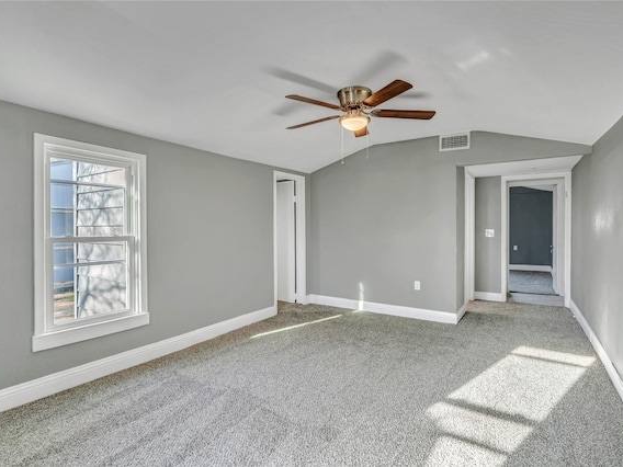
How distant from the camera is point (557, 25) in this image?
5.23 feet

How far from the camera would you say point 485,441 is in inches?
77.1

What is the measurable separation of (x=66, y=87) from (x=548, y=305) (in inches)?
250

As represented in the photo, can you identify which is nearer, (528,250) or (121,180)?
(121,180)

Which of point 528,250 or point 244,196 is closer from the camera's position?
point 244,196

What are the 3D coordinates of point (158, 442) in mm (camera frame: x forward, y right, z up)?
(2030, -913, -1249)

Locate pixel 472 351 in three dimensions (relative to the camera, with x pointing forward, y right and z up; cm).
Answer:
(336, 163, -120)

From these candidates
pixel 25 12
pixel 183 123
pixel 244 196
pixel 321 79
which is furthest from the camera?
pixel 244 196

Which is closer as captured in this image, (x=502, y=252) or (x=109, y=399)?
(x=109, y=399)

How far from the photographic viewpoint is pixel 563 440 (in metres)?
1.95

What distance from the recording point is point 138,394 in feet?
8.60

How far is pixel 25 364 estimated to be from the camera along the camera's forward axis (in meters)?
2.52

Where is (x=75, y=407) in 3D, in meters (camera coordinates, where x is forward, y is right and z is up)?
(2.45, -1.69, -1.25)

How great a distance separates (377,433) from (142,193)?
112 inches

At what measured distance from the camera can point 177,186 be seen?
3.56m

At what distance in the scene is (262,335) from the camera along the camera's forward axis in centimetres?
395

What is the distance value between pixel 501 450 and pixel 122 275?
3.28m

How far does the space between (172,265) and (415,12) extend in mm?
3072

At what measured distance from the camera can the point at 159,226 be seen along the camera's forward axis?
11.2ft

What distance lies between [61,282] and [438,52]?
3.28 m

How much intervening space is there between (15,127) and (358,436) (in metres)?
3.15

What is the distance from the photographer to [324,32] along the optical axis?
1.92 metres

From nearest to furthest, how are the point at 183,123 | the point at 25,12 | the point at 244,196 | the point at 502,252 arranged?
the point at 25,12 < the point at 183,123 < the point at 244,196 < the point at 502,252
